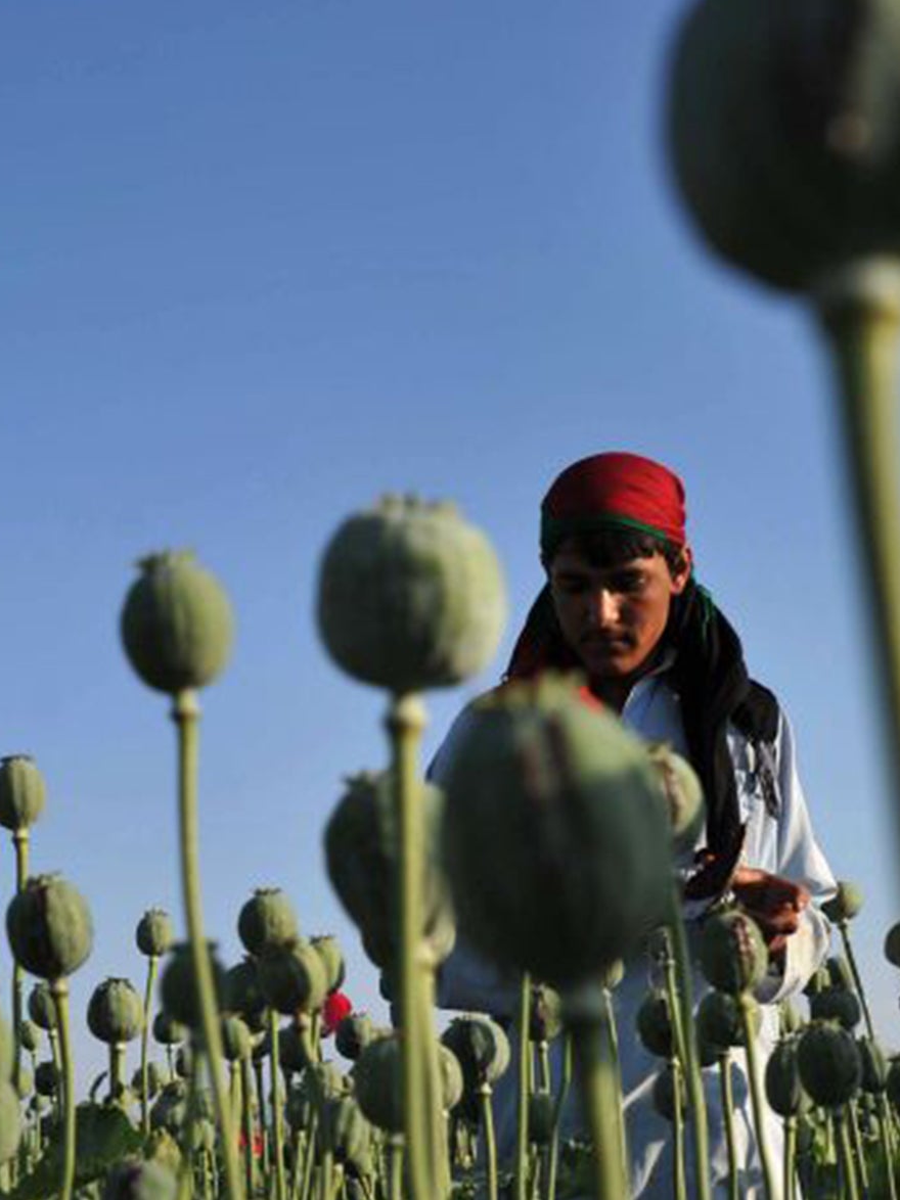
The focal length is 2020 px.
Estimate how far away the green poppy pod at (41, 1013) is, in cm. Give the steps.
Edges: (35, 981), (53, 1045)
Physical span ≈ 17.1 cm
Apparent span = √((53 − 35)² + (1045 − 981)²) = 66 px
Depth = focal length × physical span ÷ apparent span = 2020 × 17.1 ÷ 66 = 523.4 cm
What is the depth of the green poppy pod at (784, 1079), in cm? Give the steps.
Edges: (777, 1042), (795, 1118)
Physical span ≈ 13.4 cm
Apparent span = √((795 − 777)² + (1118 − 1042)²) = 78 px
Depth = focal length × physical span ÷ apparent span = 2020 × 13.4 ÷ 78 = 347.0 cm
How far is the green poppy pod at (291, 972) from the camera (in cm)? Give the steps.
Edges: (294, 940), (294, 1016)
Physical span ≈ 10.6 cm
Apparent span = 1016 − 940 = 76 px
Depth = focal length × physical span ÷ apparent span = 2020 × 10.6 ÷ 76 = 281.7 cm
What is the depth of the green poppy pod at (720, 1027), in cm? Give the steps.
Edges: (710, 992), (710, 1061)
Physical span ≈ 10.7 cm
Apparent span = 1061 − 992 = 69 px
Depth = focal length × physical span ÷ apparent span = 2020 × 10.7 ÷ 69 = 313.2 cm
